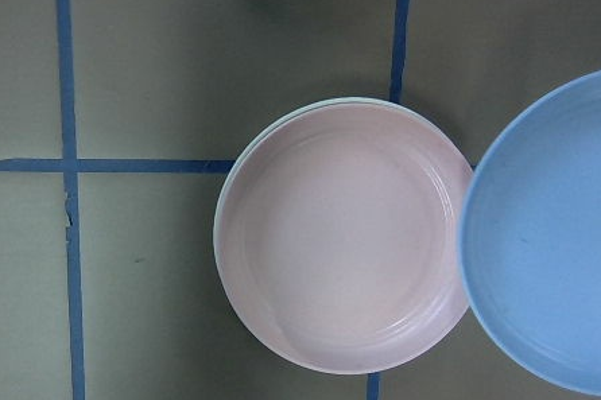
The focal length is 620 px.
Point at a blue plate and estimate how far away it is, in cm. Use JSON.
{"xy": [558, 216], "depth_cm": 44.4}
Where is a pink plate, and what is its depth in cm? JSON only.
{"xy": [340, 206], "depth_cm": 49.2}
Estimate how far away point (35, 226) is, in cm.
48.9
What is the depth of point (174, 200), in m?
0.490
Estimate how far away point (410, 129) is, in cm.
47.3
